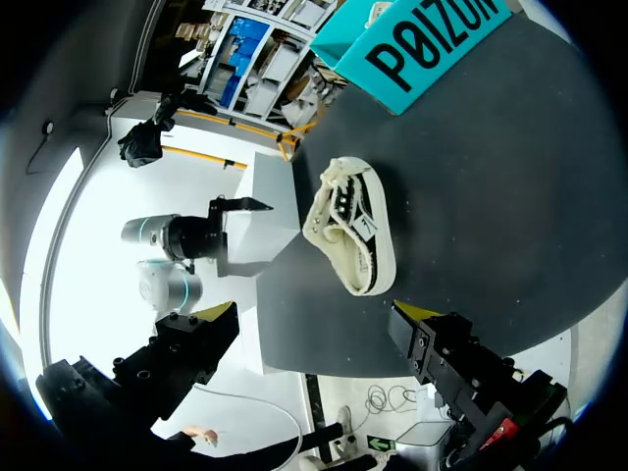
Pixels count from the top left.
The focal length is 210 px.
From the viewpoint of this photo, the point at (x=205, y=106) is 157 cm away.
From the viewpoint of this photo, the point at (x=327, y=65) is 25 cm away.
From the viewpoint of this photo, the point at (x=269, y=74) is 159 cm away.
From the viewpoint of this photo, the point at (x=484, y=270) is 18 cm away.
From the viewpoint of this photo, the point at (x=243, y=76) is 160 cm away.
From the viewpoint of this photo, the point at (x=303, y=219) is 56 cm away.
